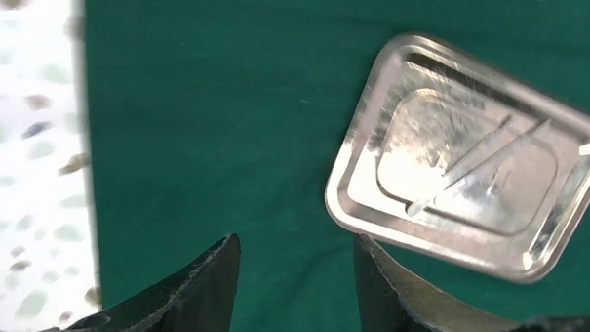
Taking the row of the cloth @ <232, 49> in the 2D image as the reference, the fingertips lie below it.
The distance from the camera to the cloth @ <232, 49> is 27.3 centimetres.
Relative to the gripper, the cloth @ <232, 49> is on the left.
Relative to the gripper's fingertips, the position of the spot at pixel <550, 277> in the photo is lower.
